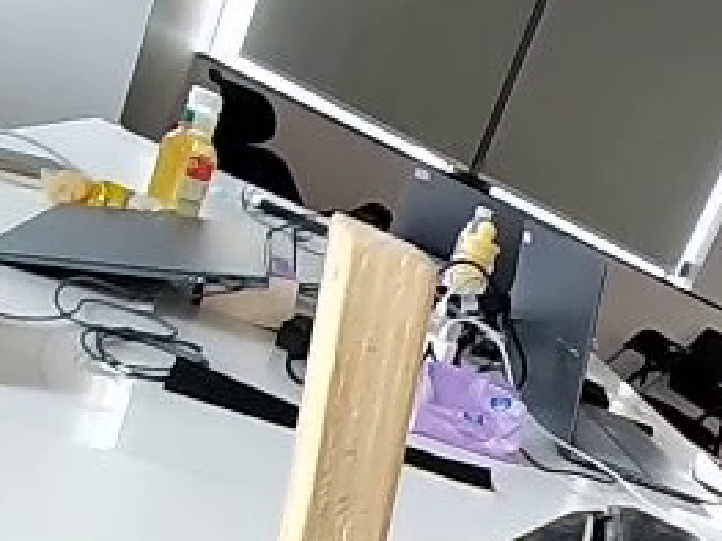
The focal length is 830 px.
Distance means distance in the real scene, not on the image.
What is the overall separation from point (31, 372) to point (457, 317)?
1.628 ft

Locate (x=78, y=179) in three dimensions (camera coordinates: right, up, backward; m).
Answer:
(-0.332, 0.096, -1.218)

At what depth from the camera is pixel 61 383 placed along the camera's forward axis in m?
0.653

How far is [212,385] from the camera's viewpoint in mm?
734

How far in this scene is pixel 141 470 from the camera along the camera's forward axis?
55.9 cm

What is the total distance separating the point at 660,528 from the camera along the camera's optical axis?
7.8 cm

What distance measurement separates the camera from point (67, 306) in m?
0.819

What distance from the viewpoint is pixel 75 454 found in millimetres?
551

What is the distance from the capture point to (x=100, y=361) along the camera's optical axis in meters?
0.721

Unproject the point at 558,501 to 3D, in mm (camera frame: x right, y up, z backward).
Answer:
(187, -221, -791)

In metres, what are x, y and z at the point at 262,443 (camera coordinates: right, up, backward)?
(-0.077, -0.133, -0.675)

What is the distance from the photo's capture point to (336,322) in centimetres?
16.7

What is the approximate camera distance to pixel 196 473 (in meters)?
0.578
